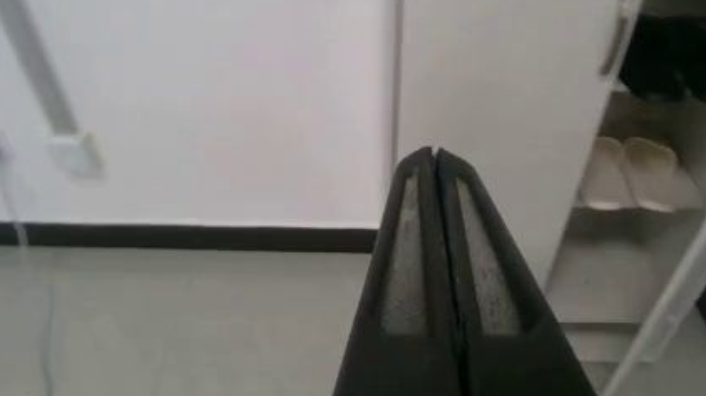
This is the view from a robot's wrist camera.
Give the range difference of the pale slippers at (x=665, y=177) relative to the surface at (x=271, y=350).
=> -20.5 cm
